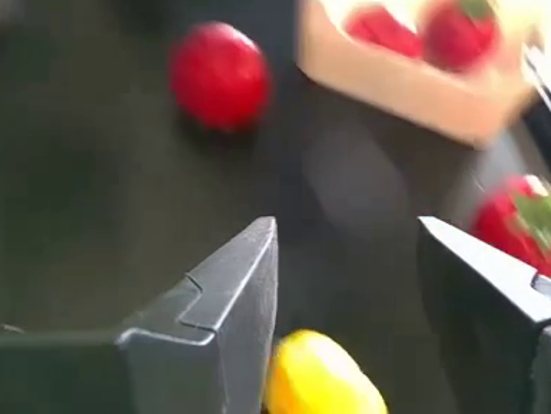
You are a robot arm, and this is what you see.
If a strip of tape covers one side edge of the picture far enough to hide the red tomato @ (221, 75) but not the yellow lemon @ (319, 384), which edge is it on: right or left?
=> left
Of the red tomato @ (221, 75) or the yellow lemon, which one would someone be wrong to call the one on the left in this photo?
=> the yellow lemon
